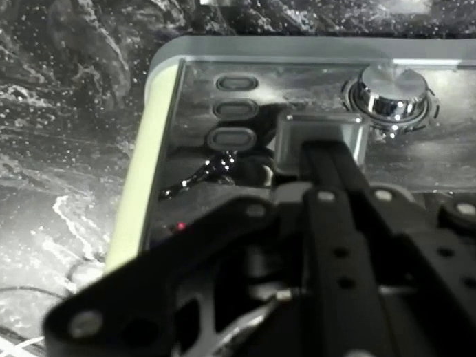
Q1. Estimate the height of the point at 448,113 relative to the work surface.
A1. 5.5 cm

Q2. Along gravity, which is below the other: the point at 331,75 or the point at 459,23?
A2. the point at 459,23

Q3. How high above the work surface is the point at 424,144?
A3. 7.1 cm

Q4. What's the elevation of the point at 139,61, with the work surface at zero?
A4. 0.0 cm

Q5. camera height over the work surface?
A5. 22.1 cm

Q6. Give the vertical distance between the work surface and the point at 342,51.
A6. 2.2 cm

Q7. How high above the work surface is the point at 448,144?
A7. 7.1 cm

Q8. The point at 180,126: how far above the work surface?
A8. 7.2 cm

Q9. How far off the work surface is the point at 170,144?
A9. 8.2 cm

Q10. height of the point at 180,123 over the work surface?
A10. 7.0 cm

